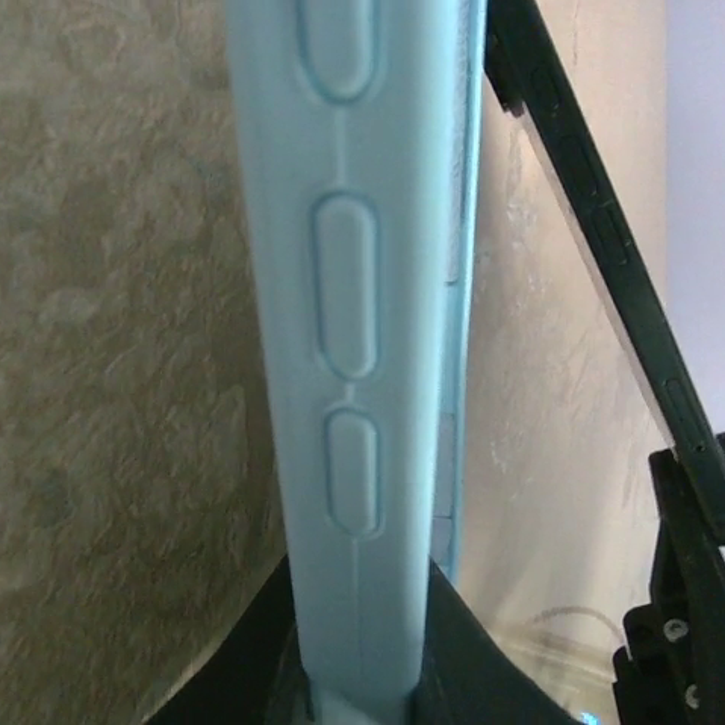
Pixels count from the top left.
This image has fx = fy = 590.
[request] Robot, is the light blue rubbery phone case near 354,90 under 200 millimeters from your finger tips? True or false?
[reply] True.
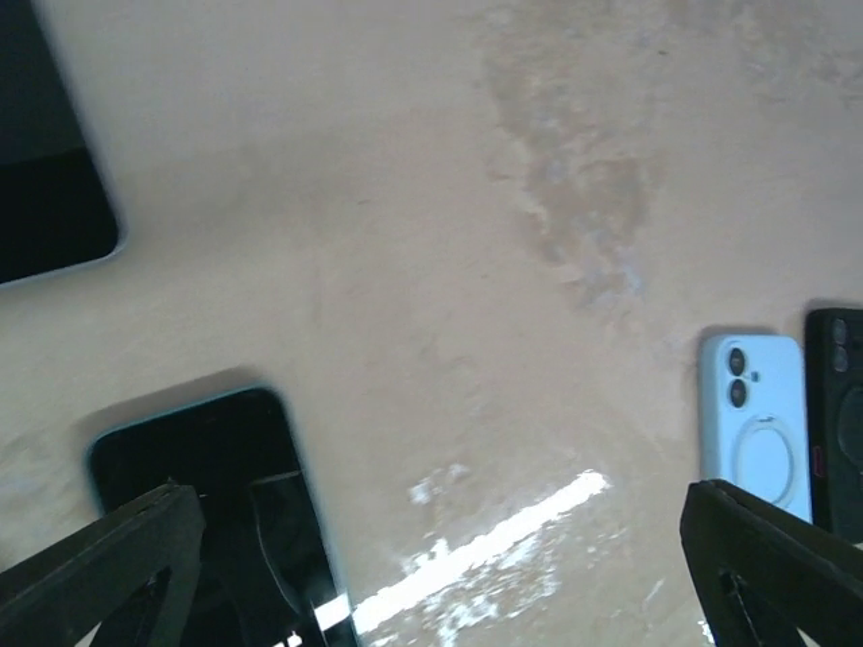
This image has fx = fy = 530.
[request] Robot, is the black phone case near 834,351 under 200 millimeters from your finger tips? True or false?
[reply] False.
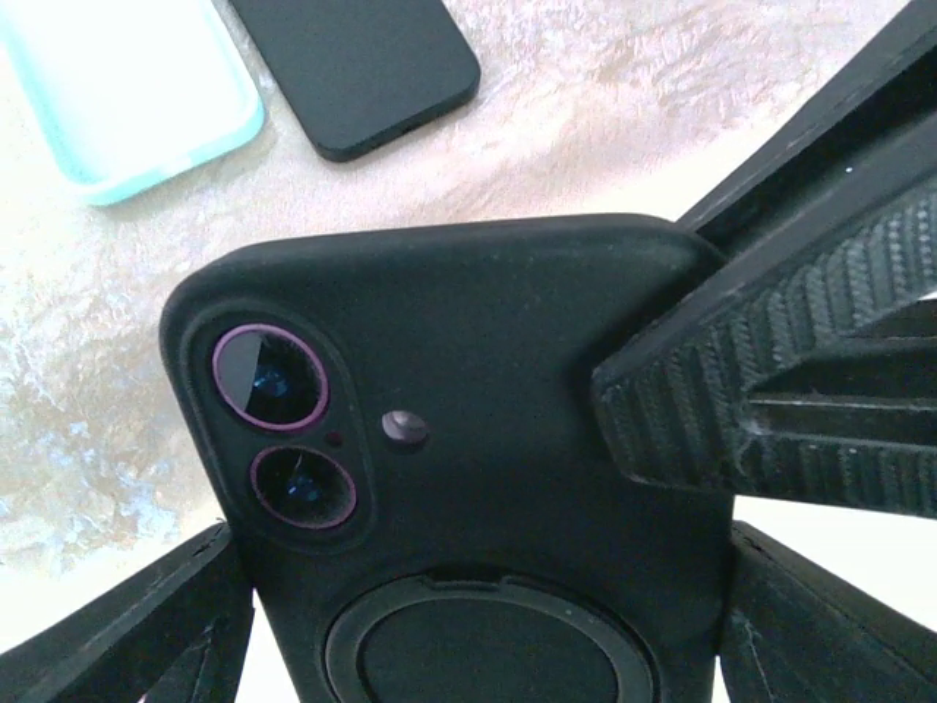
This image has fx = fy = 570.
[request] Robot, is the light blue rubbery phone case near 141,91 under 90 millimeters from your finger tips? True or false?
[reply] False.
